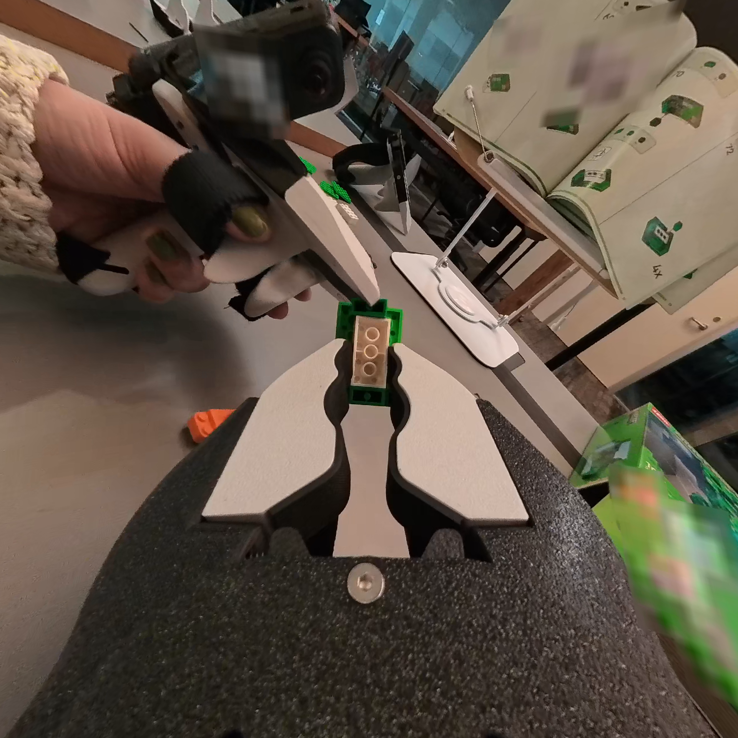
Calculate the distance from the open instruction booklet at (639,140) to the tan brick at (370,353). In cm, please. Roughly is fine. Reply in plain English.
Straight-line distance, the open instruction booklet at (639,140) to the tan brick at (370,353): 38 centimeters.
Taking depth into account, what's the distance between the surface at (60,289) and the surface at (313,446)? In cm, please. Roughly is fine. Reply in plain English.
Straight-line distance, the surface at (60,289) to the surface at (313,446): 20 centimeters.
Is the surface at (96,124) in front of the open instruction booklet at (639,140), as seen from the camera? Return a boolean.
True
